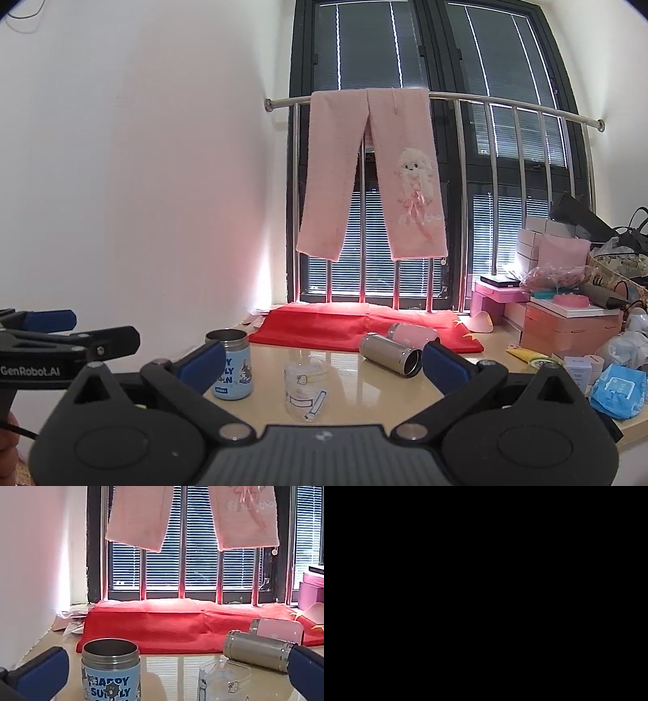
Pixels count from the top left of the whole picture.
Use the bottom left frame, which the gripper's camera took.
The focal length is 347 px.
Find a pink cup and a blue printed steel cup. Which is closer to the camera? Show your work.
Pink cup: at (276, 628), depth ≈ 72.3 cm
Blue printed steel cup: at (111, 690), depth ≈ 42.1 cm
Comparison: 42.1 < 72.3
Closer: blue printed steel cup
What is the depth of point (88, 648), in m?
0.450
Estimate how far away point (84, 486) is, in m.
1.171
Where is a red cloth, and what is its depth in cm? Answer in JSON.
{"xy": [195, 626], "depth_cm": 89.3}
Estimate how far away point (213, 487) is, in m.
1.081
